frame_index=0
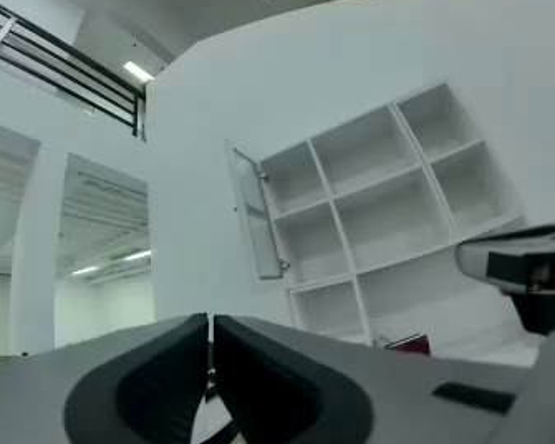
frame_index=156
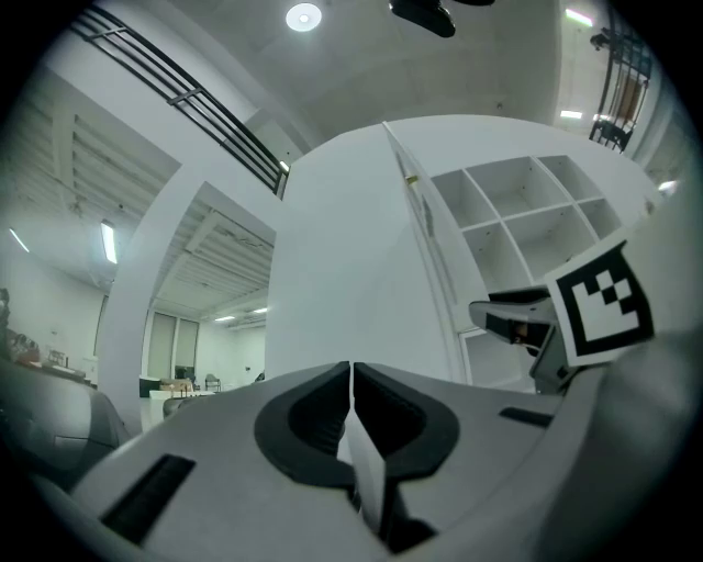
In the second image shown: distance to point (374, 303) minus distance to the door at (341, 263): -0.18 metres
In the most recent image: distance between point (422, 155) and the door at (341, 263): 1.06 metres
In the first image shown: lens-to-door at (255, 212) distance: 1.06 metres
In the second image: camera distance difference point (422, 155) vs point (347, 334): 0.20 metres
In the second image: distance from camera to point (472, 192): 0.58 metres
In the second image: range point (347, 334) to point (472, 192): 0.90 metres
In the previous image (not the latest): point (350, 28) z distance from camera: 1.48 metres
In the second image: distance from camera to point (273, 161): 1.97 metres
